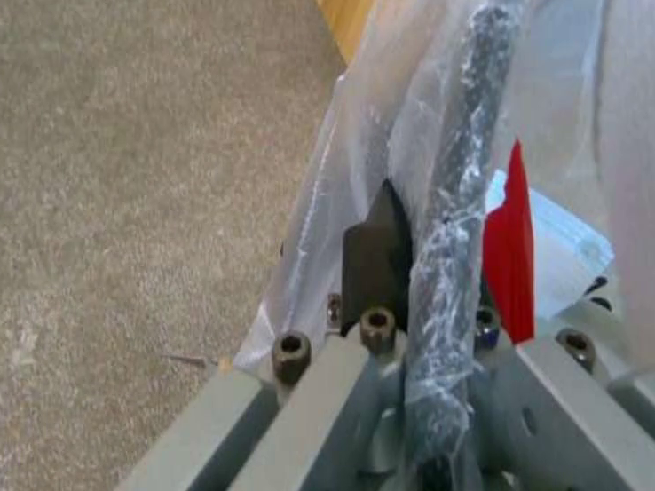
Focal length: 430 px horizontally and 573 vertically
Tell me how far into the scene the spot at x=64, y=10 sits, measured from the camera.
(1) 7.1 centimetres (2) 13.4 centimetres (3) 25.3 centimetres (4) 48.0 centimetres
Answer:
(4) 48.0 centimetres
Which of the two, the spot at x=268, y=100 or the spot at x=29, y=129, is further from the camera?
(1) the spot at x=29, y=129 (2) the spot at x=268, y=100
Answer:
(2) the spot at x=268, y=100
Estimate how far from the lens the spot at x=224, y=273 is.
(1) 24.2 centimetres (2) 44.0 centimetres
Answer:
(2) 44.0 centimetres
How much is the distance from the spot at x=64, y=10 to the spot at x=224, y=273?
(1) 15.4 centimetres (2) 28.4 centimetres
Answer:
(2) 28.4 centimetres
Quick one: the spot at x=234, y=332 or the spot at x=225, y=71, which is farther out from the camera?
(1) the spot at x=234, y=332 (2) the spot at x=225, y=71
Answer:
(2) the spot at x=225, y=71
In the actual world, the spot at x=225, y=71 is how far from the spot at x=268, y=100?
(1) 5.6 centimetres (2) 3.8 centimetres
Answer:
(1) 5.6 centimetres
